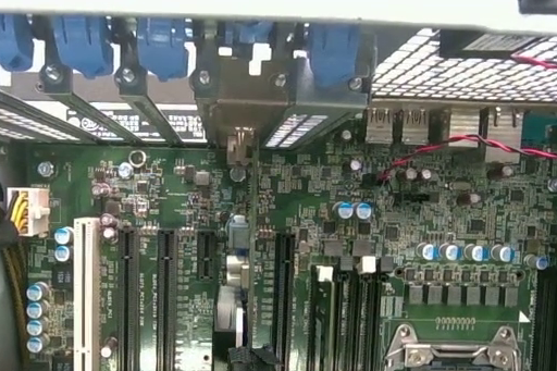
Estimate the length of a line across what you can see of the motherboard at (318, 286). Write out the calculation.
Real size: about 27.2 cm
Edge pixels: (30, 272), (535, 297)
Size in the image = sqrt((535 - 30)^2 + (297 - 272)^2) = 506 px
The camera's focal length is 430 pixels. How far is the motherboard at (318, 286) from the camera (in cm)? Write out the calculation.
Distance = focal length * real size / size in the image = 430 * 27.2 / 506 = 23.1 cm
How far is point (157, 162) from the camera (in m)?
0.224
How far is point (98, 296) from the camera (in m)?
0.223
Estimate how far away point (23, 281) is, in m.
0.223
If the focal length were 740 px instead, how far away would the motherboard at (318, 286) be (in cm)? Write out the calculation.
Distance = focal length * real size / size in the image = 740 * 27.2 / 506 = 39.8 cm
